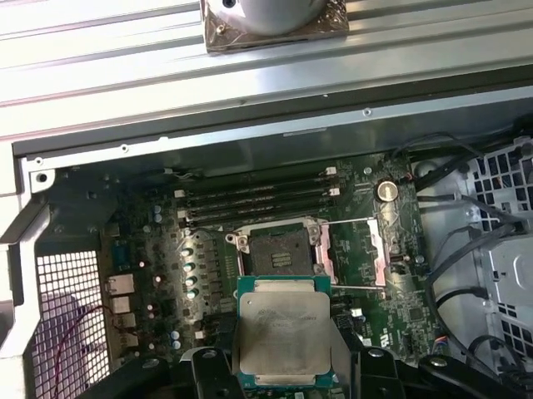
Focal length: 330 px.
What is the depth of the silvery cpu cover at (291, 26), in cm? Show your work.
True size ~ 15.7 cm
Edge pixels: (204, 26), (348, 26)
Size in pixels = 348 - 204 = 144 px
Depth = focal length * true size / size in pixels = 330 * 15.7 / 144 = 36.0 cm
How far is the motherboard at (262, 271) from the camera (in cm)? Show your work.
True size ~ 30.4 cm
Edge pixels: (107, 287), (426, 256)
Size in pixels = sqrt((426 - 107)**2 + (287 - 256)**2) = 321 px
Depth = focal length * true size / size in pixels = 330 * 30.4 / 321 = 31.3 cm
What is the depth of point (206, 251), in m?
0.321
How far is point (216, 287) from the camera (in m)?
0.319
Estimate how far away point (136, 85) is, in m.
0.369
